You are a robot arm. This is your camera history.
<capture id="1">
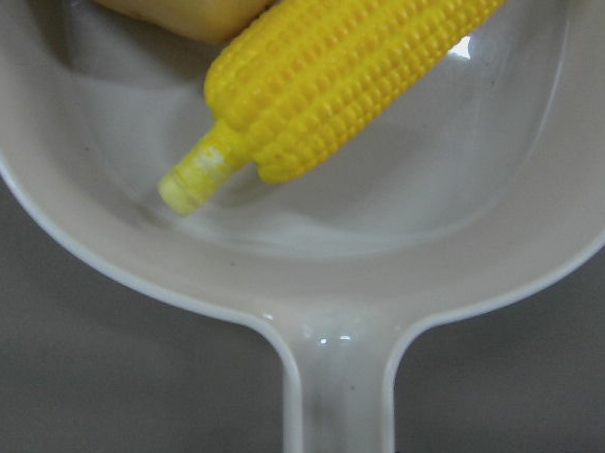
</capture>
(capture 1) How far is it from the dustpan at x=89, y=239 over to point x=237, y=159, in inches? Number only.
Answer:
2.0
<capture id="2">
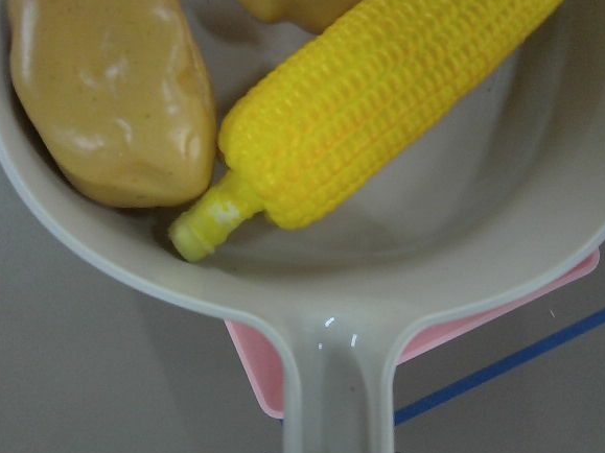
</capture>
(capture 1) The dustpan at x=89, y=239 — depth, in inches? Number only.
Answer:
5.5
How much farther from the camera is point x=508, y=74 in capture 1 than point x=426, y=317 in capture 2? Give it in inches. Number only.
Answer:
2.2
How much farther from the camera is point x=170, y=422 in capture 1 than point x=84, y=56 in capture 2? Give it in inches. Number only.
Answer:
2.1
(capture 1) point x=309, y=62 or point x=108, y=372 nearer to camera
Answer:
point x=309, y=62
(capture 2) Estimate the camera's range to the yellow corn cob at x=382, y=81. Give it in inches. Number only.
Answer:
6.1
